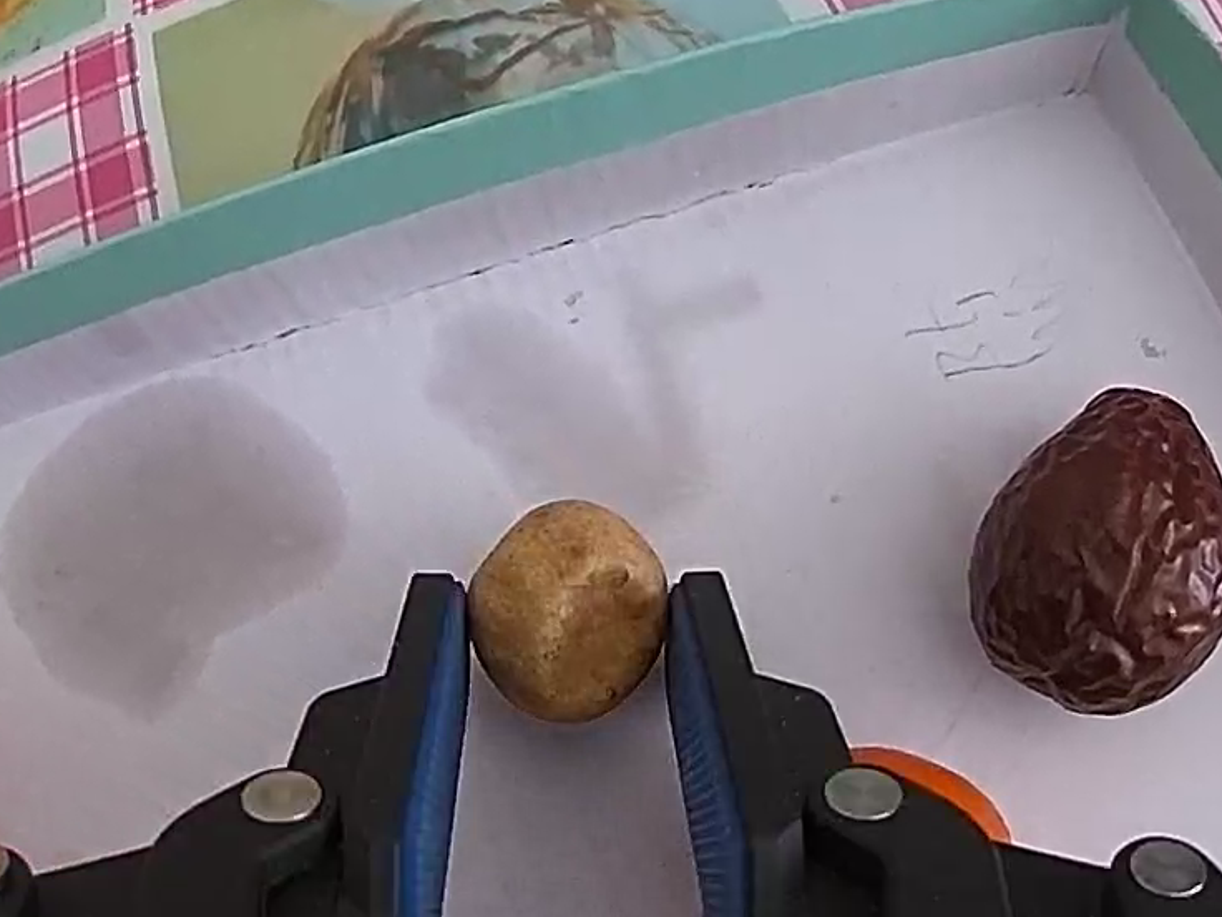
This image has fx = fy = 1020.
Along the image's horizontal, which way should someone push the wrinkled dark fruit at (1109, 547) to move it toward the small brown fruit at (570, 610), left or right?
left
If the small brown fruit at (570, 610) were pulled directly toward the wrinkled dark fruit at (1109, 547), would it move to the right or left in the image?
right
